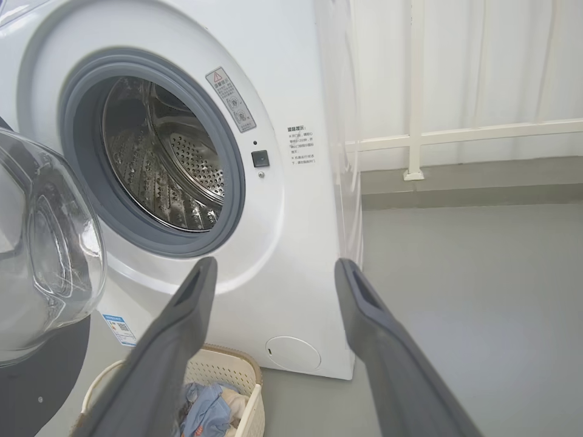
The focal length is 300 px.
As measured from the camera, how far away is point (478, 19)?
110.4 cm

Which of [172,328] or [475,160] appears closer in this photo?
[172,328]

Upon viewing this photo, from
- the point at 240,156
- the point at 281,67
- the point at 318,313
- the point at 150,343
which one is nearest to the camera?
the point at 150,343

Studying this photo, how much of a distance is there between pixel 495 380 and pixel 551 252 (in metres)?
0.495

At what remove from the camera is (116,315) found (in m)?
0.663

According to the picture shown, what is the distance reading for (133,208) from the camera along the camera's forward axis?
0.598m

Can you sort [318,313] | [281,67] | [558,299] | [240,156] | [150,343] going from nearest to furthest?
[150,343] < [281,67] < [240,156] < [318,313] < [558,299]

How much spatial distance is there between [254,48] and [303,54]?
5.6cm

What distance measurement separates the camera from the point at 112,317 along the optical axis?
67.5 centimetres

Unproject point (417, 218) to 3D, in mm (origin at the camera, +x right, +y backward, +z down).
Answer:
(462, -1149, 1)

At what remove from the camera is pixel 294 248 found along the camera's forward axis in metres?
0.449

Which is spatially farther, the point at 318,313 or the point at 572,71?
the point at 572,71

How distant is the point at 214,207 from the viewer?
0.875 m

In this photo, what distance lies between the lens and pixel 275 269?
1.563 ft

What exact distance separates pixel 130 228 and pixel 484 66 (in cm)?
123.6

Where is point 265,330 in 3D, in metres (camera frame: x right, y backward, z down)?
(-0.052, -0.556, 0.215)

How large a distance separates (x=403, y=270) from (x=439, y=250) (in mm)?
149

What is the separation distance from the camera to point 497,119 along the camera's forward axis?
118.5 cm

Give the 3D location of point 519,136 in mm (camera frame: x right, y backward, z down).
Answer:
(819, -1150, -295)

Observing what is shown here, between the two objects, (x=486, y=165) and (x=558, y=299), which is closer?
(x=558, y=299)

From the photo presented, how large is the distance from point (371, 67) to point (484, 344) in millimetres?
1032

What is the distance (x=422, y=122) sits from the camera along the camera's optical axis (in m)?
1.283

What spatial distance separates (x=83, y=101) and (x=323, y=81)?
1.244 ft
